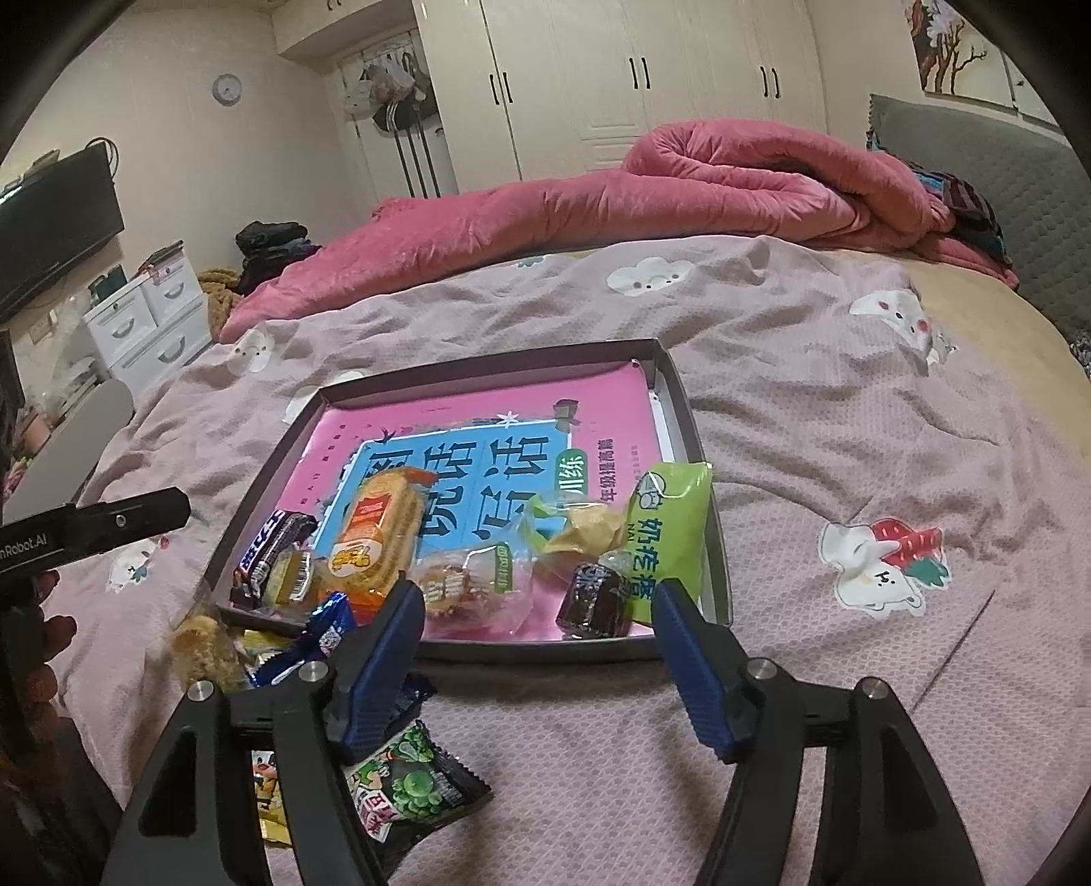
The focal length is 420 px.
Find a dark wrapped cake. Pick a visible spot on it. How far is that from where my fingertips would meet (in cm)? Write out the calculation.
Where the fingertips would meet: at (544, 592), depth ≈ 12.9 cm
Dark wrapped cake: at (593, 602), depth ≈ 16.1 cm
Forward = object depth − fingertip depth = 16.1 − 12.9 = 3.2 cm
Right of the fingertips ≈ 2.0 cm
Down from the fingertips ≈ 1.4 cm
Total distance = √(forward² + right² + down²) = √(3.2² + 2.0² + 1.4²) = 4.0 cm
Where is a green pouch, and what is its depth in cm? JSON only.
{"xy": [669, 527], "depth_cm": 17.9}
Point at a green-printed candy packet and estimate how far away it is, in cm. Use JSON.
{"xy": [408, 784], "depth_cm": 12.6}
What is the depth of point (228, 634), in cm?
18.2
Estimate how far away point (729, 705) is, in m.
0.065
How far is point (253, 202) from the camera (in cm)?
156.0
